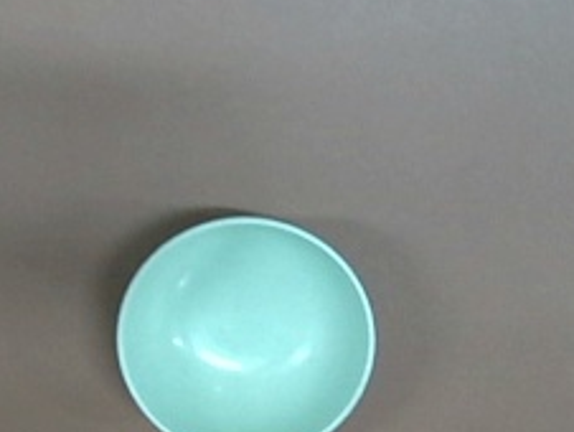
[request] Is the width of the green bowl above 70 millimetres? (yes/no)
[reply] Yes.
